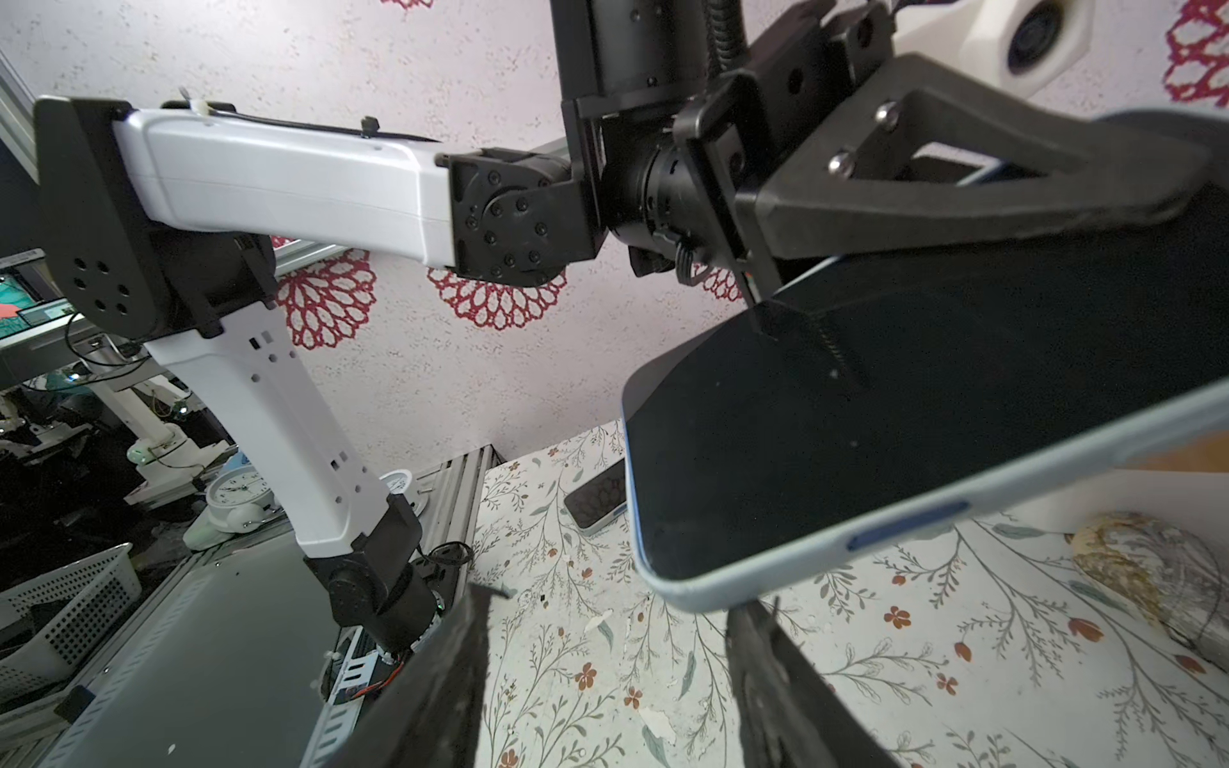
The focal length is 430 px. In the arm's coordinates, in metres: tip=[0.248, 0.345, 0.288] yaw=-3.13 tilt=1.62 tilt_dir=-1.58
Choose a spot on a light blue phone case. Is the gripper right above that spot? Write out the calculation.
Light blue phone case: pixel (864, 530)
Spot straight below the gripper: below the picture
Offset right in the picture ≈ 0.052 m
Offset up in the picture ≈ -0.006 m (measured in the arm's xy plane; from this camera angle, the point appears above the landing spot)
Picture right, in the arm's axes = (cos(yaw), sin(yaw)) = (cos(-3.13), sin(-3.13)) = (-1.000, -0.012)
Picture up, in the arm's axes = (-sin(yaw), cos(yaw)) = (0.012, -1.000)
Move = offset right × picture right + offset up × picture up = 0.052 × (-1.000, -0.012) + (-0.006) × (0.012, -1.000) = (-0.052, 0.005) m
Target = tip + move = (0.248, 0.345) + (-0.052, 0.005) = (0.196, 0.350) m
Distance to move = √((-0.052)² + 0.005²) = 0.052 m
Lined up (within 0.02 m)? 0.052 ≥ 0.02, so no
